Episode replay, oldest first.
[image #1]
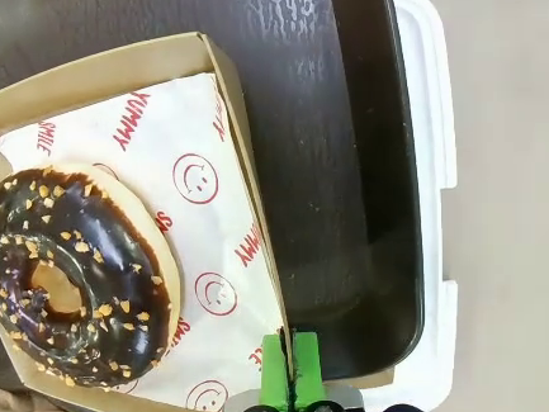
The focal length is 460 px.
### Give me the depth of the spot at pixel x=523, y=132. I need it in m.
0.39

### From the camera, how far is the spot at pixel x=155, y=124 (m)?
0.15

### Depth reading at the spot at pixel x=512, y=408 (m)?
0.52

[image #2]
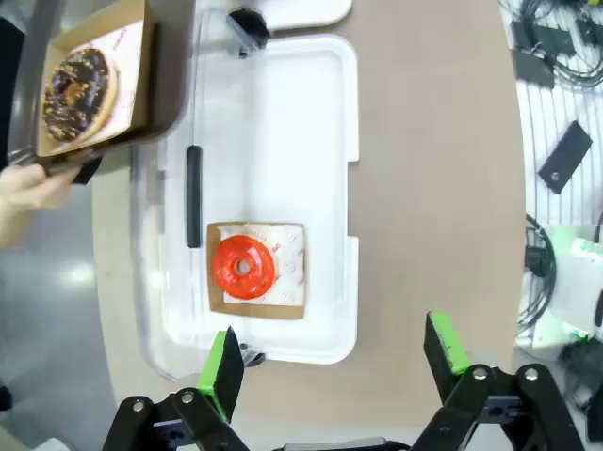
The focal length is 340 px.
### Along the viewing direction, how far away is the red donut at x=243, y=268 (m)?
0.47

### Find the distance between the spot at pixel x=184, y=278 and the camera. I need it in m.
0.52

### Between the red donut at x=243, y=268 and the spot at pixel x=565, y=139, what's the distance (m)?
0.63

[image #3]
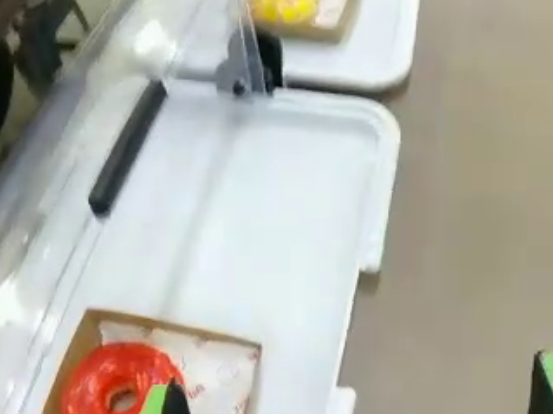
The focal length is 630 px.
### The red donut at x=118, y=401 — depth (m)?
0.42

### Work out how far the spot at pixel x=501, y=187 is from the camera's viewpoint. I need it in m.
0.55

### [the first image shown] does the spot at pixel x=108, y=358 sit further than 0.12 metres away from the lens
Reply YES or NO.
YES

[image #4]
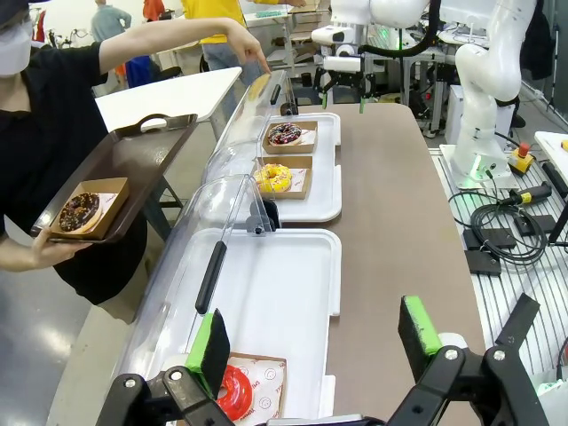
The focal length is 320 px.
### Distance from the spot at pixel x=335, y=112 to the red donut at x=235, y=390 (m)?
0.86

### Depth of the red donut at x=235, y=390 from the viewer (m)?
0.40

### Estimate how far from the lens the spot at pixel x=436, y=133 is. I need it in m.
2.17

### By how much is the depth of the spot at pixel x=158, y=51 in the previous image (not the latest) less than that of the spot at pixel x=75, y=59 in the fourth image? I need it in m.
0.10

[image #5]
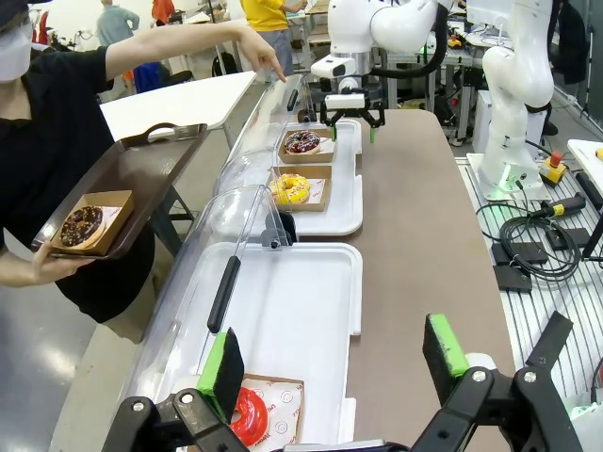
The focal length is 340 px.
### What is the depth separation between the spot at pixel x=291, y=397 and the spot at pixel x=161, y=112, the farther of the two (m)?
0.91

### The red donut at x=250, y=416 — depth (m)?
0.40

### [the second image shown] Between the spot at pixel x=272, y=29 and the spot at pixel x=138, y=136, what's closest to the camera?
spot at pixel x=138, y=136

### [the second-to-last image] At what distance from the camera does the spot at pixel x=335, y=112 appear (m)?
0.99

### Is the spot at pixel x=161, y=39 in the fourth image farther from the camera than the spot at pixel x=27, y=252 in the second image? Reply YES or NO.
NO

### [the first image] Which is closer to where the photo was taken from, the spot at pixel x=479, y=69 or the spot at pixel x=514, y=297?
spot at pixel x=479, y=69

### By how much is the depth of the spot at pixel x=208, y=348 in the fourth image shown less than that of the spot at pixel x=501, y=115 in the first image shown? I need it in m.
0.28

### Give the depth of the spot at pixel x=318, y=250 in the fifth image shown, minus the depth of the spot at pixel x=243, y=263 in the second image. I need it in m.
0.14

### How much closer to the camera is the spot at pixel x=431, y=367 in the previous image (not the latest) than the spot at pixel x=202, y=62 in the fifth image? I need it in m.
2.97

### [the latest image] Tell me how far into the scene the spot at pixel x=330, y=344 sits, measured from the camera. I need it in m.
0.49

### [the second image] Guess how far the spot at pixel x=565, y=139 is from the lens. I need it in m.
0.50

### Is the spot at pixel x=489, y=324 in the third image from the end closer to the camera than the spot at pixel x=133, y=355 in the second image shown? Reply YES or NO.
YES

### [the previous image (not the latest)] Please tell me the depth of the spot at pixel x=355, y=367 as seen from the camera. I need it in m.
0.44

